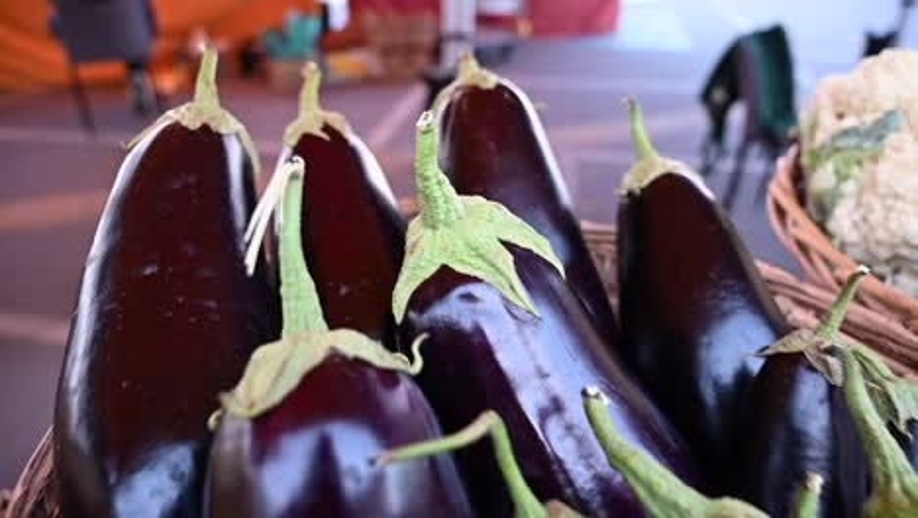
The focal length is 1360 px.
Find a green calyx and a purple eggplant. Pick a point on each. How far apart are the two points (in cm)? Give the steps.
Green calyx: at (297, 312), depth ≈ 50.0 cm
Purple eggplant: at (689, 305), depth ≈ 65.2 cm
Difference across the image ≈ 17.0 cm
Depth difference = 65.2 - 50.0 = 15.2 cm
Distance = √(difference across the image² + depth difference²) = √(17.0² + 15.2²) = 22.8 cm
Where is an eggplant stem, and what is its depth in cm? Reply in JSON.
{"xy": [295, 263], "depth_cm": 50.4}
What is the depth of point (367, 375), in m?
0.482
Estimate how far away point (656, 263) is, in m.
0.686
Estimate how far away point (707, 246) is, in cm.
67.4
